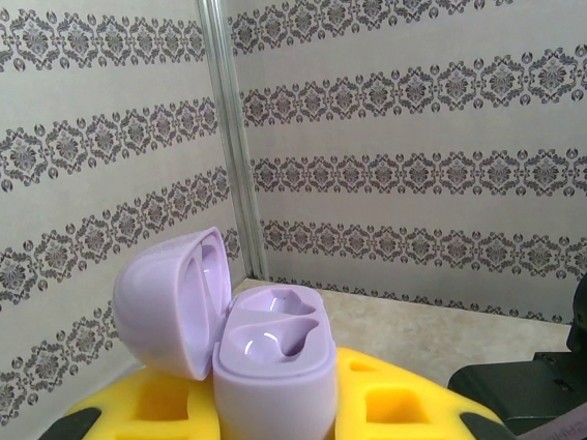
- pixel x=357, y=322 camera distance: 65.6 centimeters
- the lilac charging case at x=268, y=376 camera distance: 5.7 centimeters
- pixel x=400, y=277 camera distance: 76.7 centimeters
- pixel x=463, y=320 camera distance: 63.0 centimeters
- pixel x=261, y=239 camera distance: 88.7 centimeters
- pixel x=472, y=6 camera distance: 56.8 centimeters
